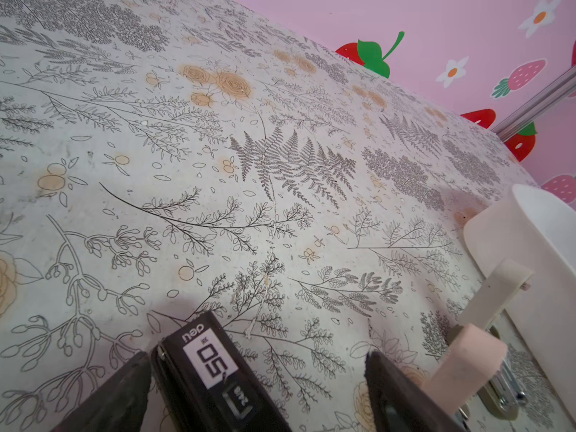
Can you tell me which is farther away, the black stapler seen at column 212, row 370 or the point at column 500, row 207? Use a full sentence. Comparing how far the black stapler seen at column 212, row 370 and the point at column 500, row 207 are from the camera, the farther is the point at column 500, row 207.
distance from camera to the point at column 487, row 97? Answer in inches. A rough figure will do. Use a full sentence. Relative to the camera, the point at column 487, row 97 sits at a depth of 27 inches.
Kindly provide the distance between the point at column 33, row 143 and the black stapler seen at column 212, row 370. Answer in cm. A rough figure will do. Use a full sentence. The real-world distance between the point at column 33, row 143 and the black stapler seen at column 212, row 370 is approximately 17 centimetres.
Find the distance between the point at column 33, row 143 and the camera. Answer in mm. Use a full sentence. From the viewpoint of this photo, the point at column 33, row 143 is 135 millimetres away.
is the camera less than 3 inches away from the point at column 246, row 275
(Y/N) N
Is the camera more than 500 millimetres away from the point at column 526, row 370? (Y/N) N
